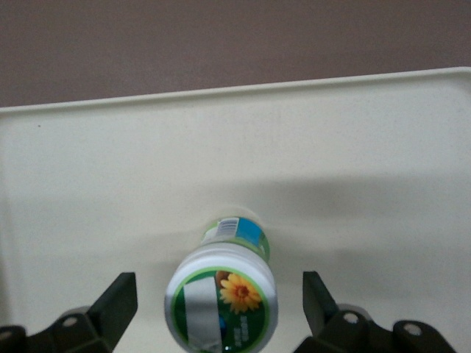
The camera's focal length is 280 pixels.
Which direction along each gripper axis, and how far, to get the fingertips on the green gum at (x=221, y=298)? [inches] From the current fingertip position, the green gum at (x=221, y=298) is reached by moving 0.1 in to the right, 0.0 in down and 0.9 in back.
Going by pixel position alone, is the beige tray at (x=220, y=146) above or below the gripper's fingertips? In the image, the beige tray at (x=220, y=146) is above the gripper's fingertips.
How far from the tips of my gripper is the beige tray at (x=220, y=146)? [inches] Measured from the fingertips, the beige tray at (x=220, y=146) is 3.6 in away.
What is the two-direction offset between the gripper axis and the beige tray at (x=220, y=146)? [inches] To line the gripper up with the beige tray at (x=220, y=146) in its own frame, it should move 0.2 in to the left and 2.7 in up.
